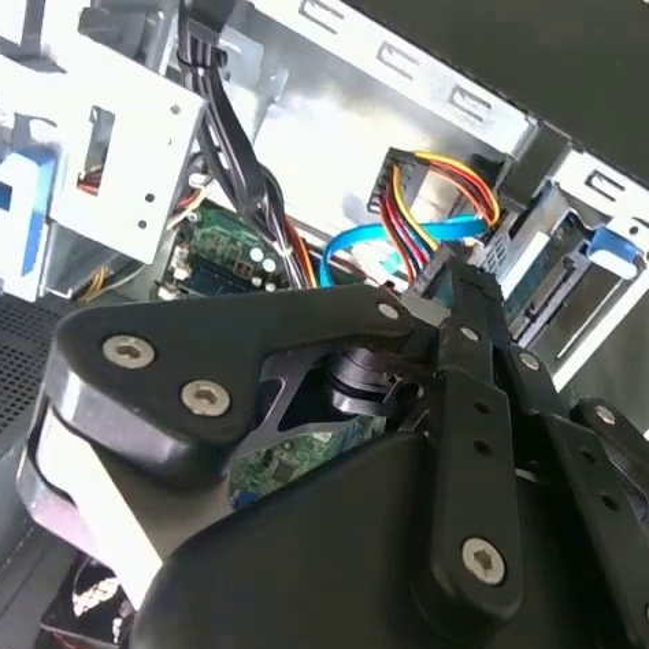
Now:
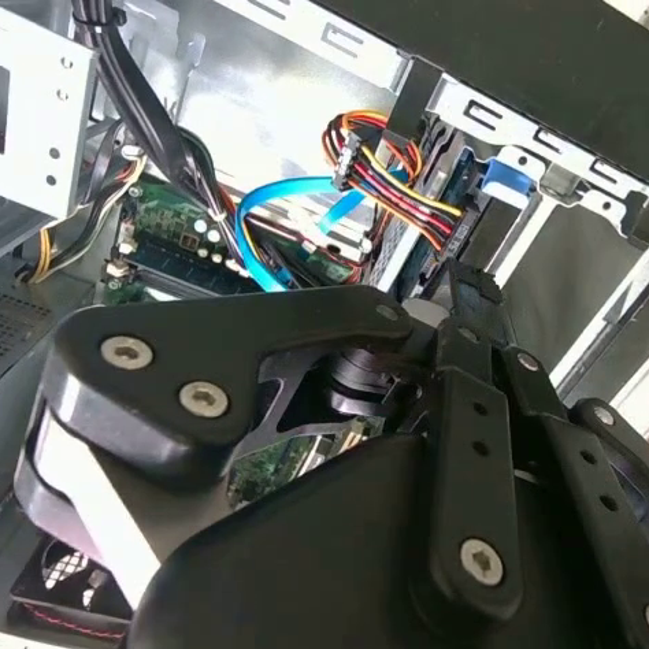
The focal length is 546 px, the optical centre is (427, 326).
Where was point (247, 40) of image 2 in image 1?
[325, 74]
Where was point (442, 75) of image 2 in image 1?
[568, 144]
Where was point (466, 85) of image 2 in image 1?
[592, 156]
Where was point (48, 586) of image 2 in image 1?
[77, 614]
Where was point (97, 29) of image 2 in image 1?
[200, 71]
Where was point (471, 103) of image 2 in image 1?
[594, 173]
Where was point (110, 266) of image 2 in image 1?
[161, 289]
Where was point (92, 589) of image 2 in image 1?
[120, 618]
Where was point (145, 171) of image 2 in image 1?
[207, 198]
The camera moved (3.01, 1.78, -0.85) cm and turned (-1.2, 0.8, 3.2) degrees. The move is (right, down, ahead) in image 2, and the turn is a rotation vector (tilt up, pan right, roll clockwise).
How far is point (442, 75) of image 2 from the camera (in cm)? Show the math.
Match in image 1: (568, 144)
Lens distortion: small
With the camera's turn undone = (568, 144) rotated by (1.2, -0.8, -3.2) degrees = (550, 124)
Shift in x = 550 - 442 = 108 px
Pixels from centre = 550 - 427 = 123 px
Depth = (focal length · move right - pixels from centre · move ahead) / shift = (546 · 3.01 - 123 · (-0.85)) / 108 = (1643.46 - (-104.55)) / 108 = 1748.01 / 108 = 16.2 cm
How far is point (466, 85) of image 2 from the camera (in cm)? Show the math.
Match in image 1: (592, 156)
Lens distortion: small
With the camera's turn undone = (592, 156) rotated by (1.2, -0.8, -3.2) degrees = (575, 135)
Shift in x = 575 - 466 = 109 px
Pixels from centre = 575 - 427 = 148 px
Depth = (focal length · move right - pixels from centre · move ahead) / shift = (546 · 3.01 - 148 · (-0.85)) / 109 = (1643.46 - (-125.8)) / 109 = 1769.26 / 109 = 16.2 cm
